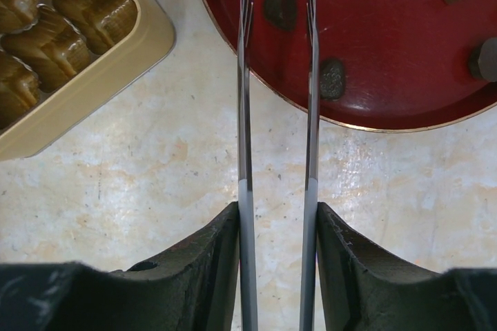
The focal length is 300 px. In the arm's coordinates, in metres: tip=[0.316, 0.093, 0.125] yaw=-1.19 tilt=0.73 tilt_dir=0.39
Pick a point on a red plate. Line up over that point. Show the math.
Red plate: at (402, 43)
Spot straight below the gripper: (282, 173)
Offset right in the image ≈ 0.095 m
Offset up in the image ≈ 0.107 m
Image right, in the arm's axes = (cos(yaw), sin(yaw)) = (cos(-1.19), sin(-1.19)) = (0.372, -0.928)
Image up, in the arm's axes = (-sin(yaw), cos(yaw)) = (0.928, 0.372)
Move = offset right · image right + offset up · image up = 0.095 · (0.372, -0.928) + 0.107 · (0.928, 0.372) = (0.135, -0.048) m
Target = tip + move = (0.316, 0.093) + (0.135, -0.048) = (0.451, 0.045) m
Length of the move = √(0.135² + (-0.048)²) = 0.143 m
Already lined up (within 0.02 m)? 0.143 ≥ 0.02, so no
